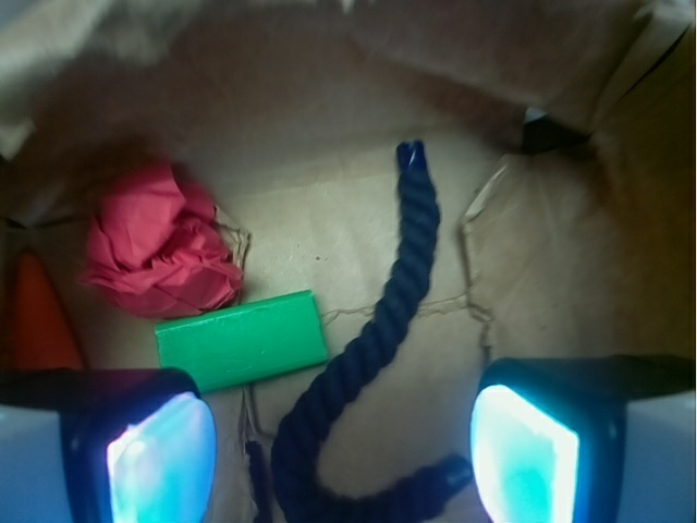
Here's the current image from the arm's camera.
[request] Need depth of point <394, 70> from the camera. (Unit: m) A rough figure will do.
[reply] 0.14 metres
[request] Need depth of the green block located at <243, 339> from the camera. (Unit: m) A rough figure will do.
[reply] 0.14 metres
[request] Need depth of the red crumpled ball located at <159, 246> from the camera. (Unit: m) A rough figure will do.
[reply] 0.12 metres
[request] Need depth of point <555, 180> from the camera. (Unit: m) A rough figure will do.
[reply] 0.17 metres
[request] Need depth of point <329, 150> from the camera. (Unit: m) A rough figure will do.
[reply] 0.17 metres
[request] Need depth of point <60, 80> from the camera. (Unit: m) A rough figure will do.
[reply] 0.07 metres
